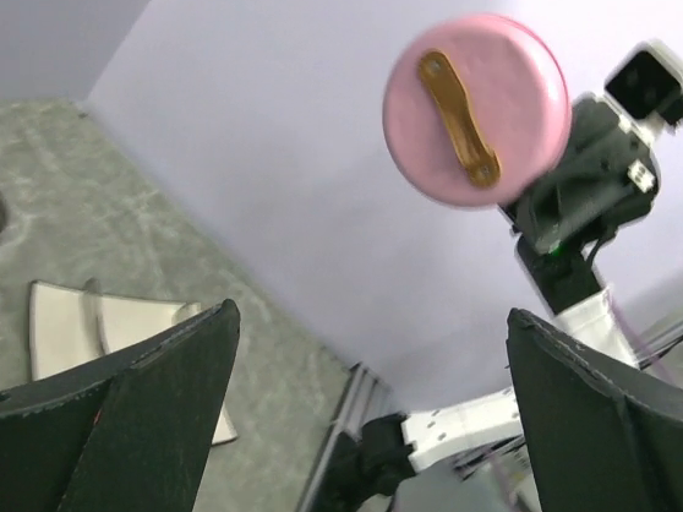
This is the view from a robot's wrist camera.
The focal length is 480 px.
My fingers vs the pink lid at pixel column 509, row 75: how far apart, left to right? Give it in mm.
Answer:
66 right
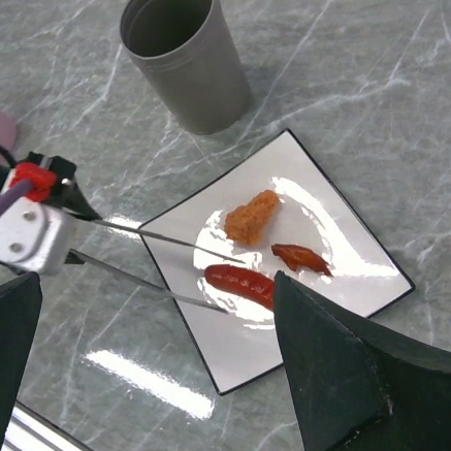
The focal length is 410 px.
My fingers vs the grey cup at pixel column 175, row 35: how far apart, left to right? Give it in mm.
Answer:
11 right
